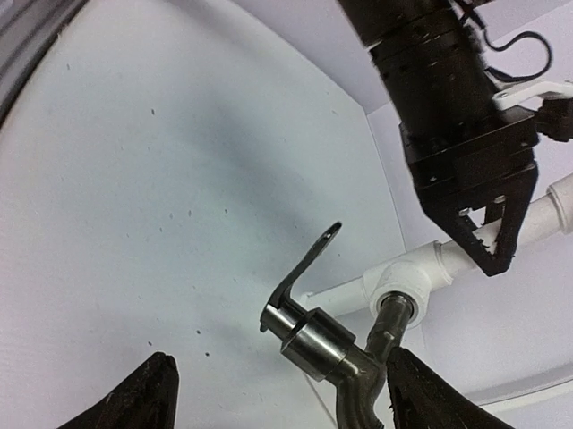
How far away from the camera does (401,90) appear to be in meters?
0.140

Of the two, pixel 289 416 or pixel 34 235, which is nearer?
pixel 34 235

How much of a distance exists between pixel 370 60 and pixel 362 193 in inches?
16.05

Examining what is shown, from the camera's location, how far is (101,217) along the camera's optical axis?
0.693ft

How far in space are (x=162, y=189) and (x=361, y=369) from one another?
8.62 inches

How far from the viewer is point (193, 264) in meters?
0.258

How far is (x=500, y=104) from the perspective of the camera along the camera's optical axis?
12.1 cm

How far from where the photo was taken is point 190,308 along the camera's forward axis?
239 mm

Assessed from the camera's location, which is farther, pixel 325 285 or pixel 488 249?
pixel 325 285

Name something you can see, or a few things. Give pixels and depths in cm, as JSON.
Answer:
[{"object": "white tee fitting", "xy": [407, 281], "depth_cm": 18.4}, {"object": "dark faucet", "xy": [336, 344], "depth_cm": 13.3}]

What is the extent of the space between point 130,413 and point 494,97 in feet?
0.633

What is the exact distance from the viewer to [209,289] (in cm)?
26.0

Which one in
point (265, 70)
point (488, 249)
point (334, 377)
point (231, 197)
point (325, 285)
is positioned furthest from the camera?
point (265, 70)

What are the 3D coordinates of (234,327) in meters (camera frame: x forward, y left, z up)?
(0.261, 0.041, -0.101)

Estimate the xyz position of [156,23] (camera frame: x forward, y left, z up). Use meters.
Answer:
(0.340, 0.168, 0.260)

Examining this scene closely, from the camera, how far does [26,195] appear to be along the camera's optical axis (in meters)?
0.170

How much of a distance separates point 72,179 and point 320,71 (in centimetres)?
66.5

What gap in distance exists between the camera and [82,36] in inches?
9.73
